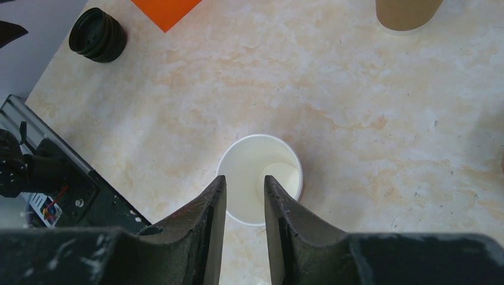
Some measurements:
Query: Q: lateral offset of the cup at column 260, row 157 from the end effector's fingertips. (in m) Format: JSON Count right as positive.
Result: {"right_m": 0.013}
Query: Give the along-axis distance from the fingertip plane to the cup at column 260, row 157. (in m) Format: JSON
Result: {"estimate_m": 0.104}
